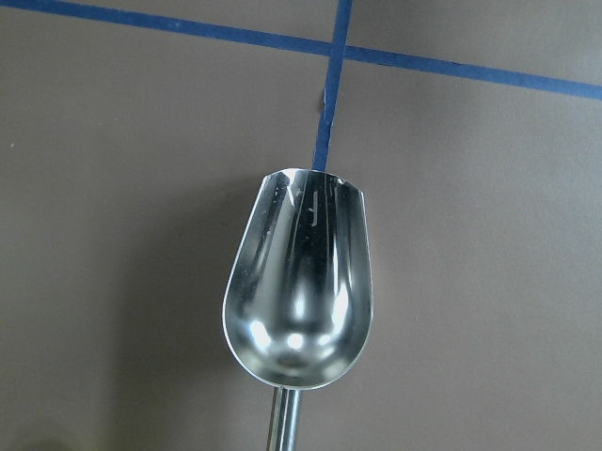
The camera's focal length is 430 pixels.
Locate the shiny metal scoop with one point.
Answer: column 299, row 292
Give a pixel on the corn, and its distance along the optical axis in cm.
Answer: I don't see any corn in this image.
